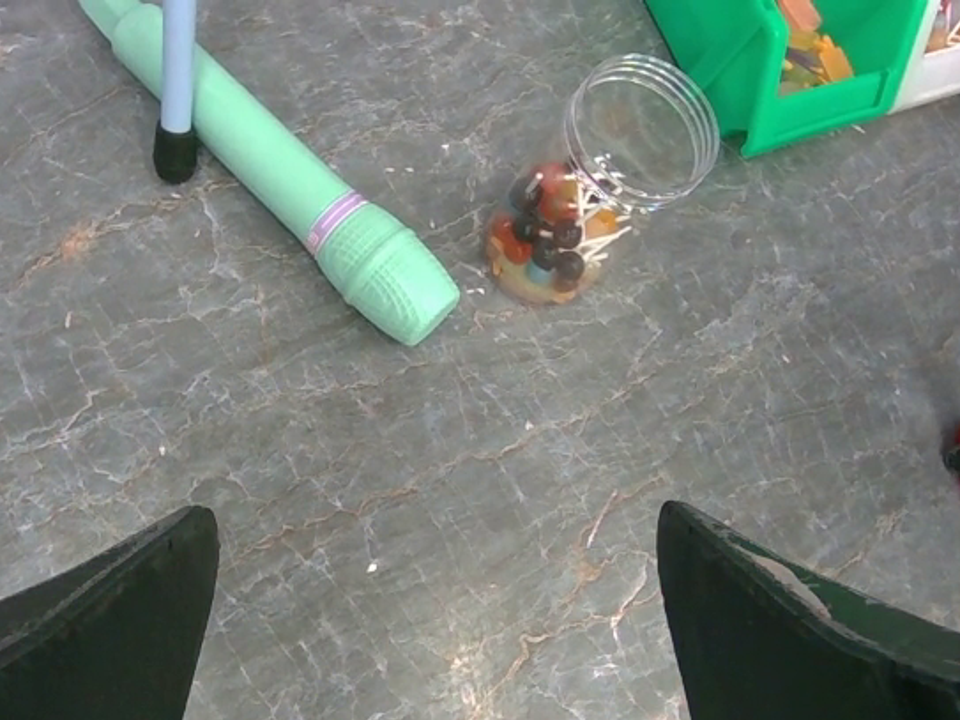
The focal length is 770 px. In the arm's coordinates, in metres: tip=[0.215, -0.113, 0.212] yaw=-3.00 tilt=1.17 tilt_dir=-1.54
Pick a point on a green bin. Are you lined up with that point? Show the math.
Green bin: at (725, 36)
Going straight down, the gripper lands at: (321, 589)
Gap right in the picture ≈ 0.205 m
Gap up in the picture ≈ 0.300 m
Picture right, in the arm's axes = (cos(yaw), sin(yaw)) = (cos(-3.00), sin(-3.00)) = (-0.990, -0.141)
Picture up, in the arm's axes = (-sin(yaw), cos(yaw)) = (0.141, -0.990)
Move = gap right * picture right + gap up * picture up = 0.205 * (-0.990, -0.141) + 0.300 * (0.141, -0.990) = (-0.161, -0.326) m
Target = tip + move = (0.215, -0.113) + (-0.161, -0.326) = (0.054, -0.439) m
Length of the move = sqrt((-0.161)^2 + (-0.326)^2) = 0.364 m
Lined up (within 0.02 m)? 0.364 >= 0.02, so no
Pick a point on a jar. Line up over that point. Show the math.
Jar: at (626, 158)
Going straight down, the gripper lands at: (321, 589)
Gap right in the picture ≈ 0.102 m
Gap up in the picture ≈ 0.161 m
Picture right, in the arm's axes = (cos(yaw), sin(yaw)) = (cos(-3.00), sin(-3.00)) = (-0.990, -0.141)
Picture up, in the arm's axes = (-sin(yaw), cos(yaw)) = (0.141, -0.990)
Move = gap right * picture right + gap up * picture up = 0.102 * (-0.990, -0.141) + 0.161 * (0.141, -0.990) = (-0.078, -0.174) m
Target = tip + move = (0.215, -0.113) + (-0.078, -0.174) = (0.137, -0.287) m
Length of the move = sqrt((-0.078)^2 + (-0.174)^2) = 0.191 m
Already lined up (within 0.02 m)? 0.191 >= 0.02, so no
